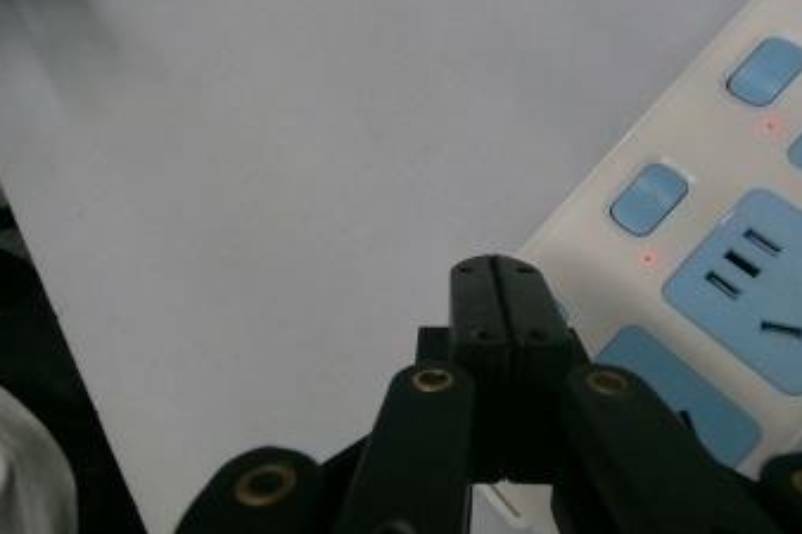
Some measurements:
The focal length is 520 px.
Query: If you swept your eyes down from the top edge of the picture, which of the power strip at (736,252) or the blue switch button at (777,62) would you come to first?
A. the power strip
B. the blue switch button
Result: B
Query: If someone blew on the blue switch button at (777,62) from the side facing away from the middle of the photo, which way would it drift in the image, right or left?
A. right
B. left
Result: B
